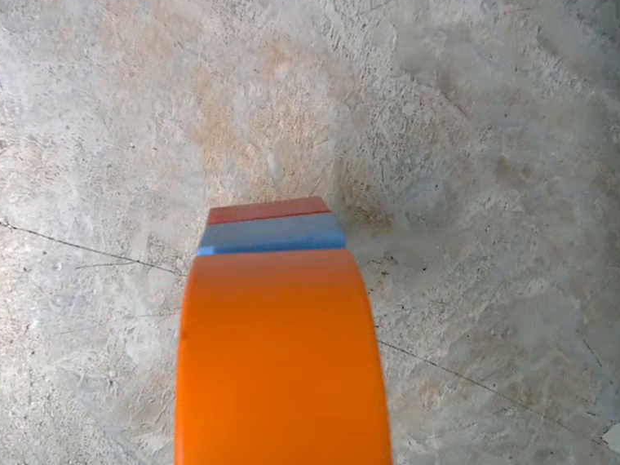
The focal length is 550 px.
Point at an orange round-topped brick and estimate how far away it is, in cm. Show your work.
Location: (281, 402)
Edge pixels: (176, 451), (389, 440)
Size in the image = sqrt((389 - 176)^2 + (451 - 440)^2) = 213 px
Actual size ≈ 3.1 cm
Depth = focal length * actual size / size in the image = 550 * 3.1 / 213 = 8.0 cm
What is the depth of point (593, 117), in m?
0.238
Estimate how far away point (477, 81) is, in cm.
23.1
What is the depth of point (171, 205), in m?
0.229
